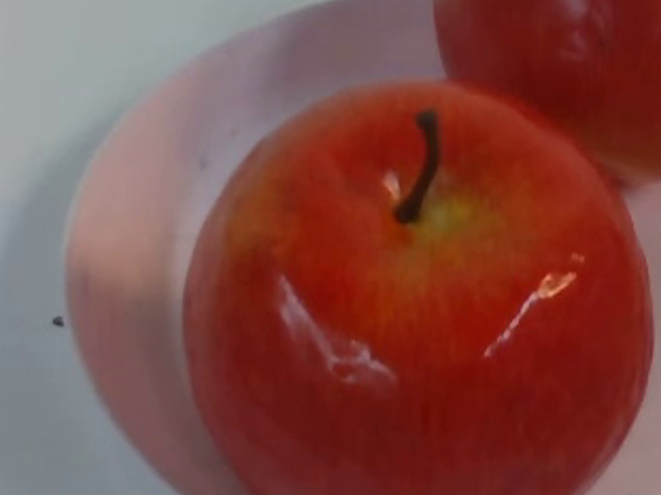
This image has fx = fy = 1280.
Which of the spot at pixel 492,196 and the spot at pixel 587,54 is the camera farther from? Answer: spot at pixel 587,54
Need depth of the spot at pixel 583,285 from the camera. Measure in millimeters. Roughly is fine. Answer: 196
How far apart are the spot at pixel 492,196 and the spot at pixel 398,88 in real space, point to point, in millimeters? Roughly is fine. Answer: 31
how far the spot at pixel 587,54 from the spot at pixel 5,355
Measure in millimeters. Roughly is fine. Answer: 136
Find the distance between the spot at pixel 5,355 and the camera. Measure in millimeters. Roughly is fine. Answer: 273
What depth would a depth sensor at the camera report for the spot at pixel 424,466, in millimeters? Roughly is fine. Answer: 193
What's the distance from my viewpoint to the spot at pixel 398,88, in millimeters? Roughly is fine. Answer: 218
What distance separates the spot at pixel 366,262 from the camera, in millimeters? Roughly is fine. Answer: 192
